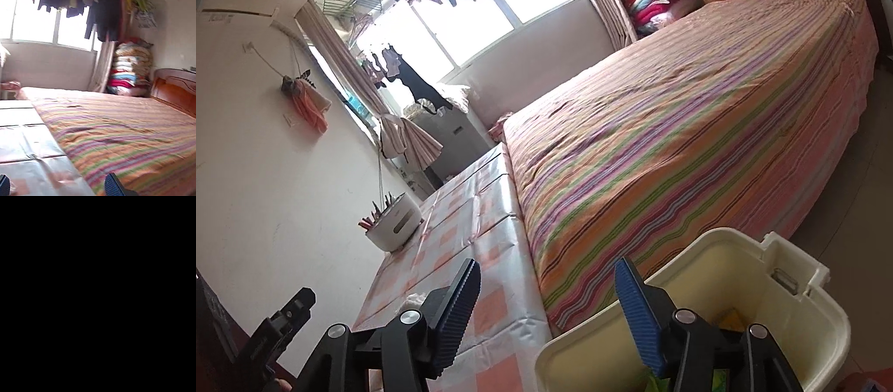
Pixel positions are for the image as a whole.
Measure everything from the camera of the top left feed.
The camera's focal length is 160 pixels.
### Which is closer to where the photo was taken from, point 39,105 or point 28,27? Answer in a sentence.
It looks like point 39,105 is nearer.

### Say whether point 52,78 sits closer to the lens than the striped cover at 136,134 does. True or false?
false

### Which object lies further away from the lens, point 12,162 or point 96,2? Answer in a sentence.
Point 96,2 is further.

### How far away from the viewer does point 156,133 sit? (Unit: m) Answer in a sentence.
It's 0.85 meters away.

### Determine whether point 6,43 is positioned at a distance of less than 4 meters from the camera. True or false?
true

